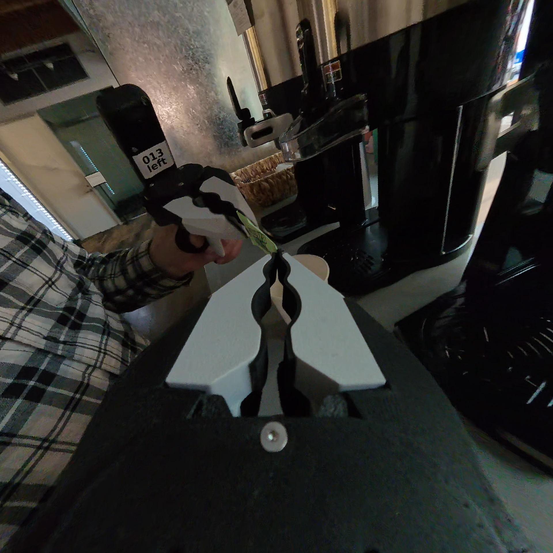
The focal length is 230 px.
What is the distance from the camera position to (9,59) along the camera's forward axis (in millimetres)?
3853

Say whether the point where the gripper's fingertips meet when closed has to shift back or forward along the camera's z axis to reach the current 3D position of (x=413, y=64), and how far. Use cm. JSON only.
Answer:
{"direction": "forward", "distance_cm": 9.3}

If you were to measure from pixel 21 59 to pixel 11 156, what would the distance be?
1680 millimetres

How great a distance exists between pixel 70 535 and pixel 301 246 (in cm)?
54.4

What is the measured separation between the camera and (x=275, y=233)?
61.0 centimetres

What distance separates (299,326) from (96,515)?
0.203 ft

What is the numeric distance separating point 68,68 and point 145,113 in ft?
21.125

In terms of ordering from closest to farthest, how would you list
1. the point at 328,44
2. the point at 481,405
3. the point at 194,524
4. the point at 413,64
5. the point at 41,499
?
the point at 194,524 < the point at 41,499 < the point at 481,405 < the point at 413,64 < the point at 328,44

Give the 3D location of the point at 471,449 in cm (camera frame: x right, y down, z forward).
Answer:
(4.3, 3.8, 5.2)

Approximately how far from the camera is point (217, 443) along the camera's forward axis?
48 mm

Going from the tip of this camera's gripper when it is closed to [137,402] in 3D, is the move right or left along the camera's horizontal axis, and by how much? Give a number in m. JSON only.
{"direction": "left", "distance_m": 0.036}

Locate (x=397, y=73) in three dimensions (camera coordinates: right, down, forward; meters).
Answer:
(0.132, -0.222, 0.253)

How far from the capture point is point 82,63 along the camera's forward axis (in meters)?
4.189

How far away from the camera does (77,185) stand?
16.229 ft

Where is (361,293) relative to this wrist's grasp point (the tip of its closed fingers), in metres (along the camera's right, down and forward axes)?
(0.143, 0.043, 0.236)

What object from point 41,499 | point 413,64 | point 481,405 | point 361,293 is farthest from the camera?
point 361,293

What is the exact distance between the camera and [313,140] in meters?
0.293

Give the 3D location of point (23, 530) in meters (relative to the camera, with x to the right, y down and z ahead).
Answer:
(-0.168, 0.169, 0.154)

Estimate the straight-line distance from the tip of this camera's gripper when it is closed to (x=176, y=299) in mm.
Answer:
1715

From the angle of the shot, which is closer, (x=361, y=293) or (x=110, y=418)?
(x=110, y=418)

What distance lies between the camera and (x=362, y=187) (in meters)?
0.489

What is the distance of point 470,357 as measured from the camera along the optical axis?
253 millimetres

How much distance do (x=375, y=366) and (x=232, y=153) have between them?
111.8cm

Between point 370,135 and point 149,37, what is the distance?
0.836 m

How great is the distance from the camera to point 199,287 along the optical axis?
1565 mm

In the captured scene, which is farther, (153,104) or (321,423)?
(153,104)

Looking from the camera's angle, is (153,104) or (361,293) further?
(153,104)
